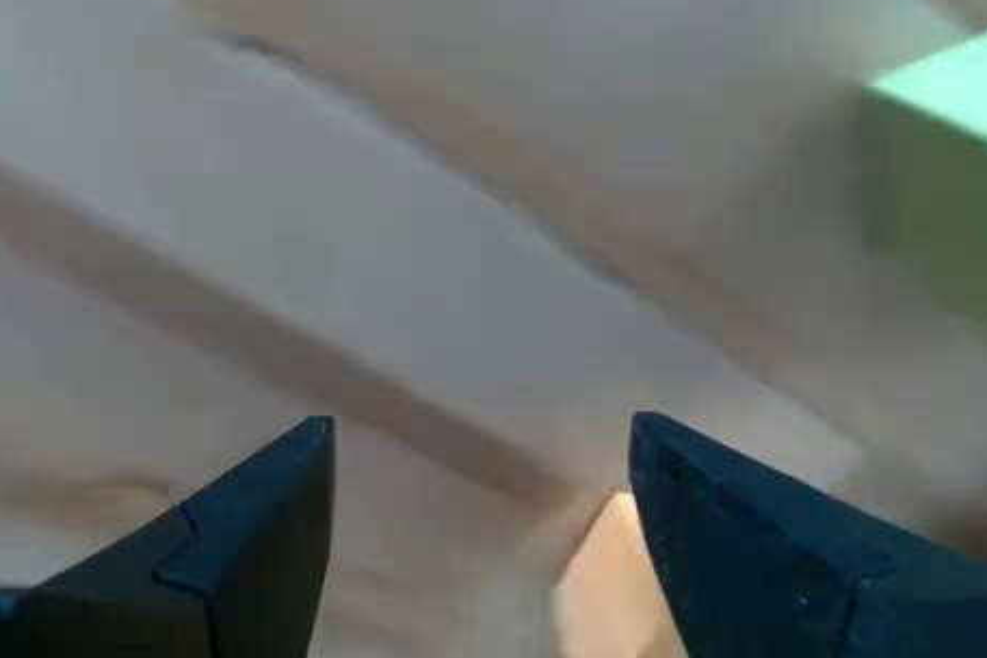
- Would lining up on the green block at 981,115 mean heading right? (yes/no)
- yes
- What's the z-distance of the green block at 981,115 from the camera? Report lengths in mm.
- about 77 mm
